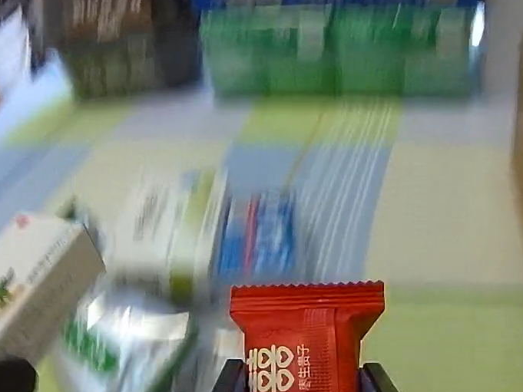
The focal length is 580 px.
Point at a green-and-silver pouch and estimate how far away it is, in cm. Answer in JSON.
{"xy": [127, 344], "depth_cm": 29.8}
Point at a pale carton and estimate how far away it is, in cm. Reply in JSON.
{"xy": [173, 230], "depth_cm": 37.9}
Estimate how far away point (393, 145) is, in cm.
49.7
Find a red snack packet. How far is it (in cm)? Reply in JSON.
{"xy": [304, 390], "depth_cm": 13.1}
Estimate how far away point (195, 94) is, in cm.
61.7
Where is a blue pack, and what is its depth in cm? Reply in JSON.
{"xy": [262, 225], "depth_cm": 37.9}
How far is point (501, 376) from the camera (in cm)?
30.3
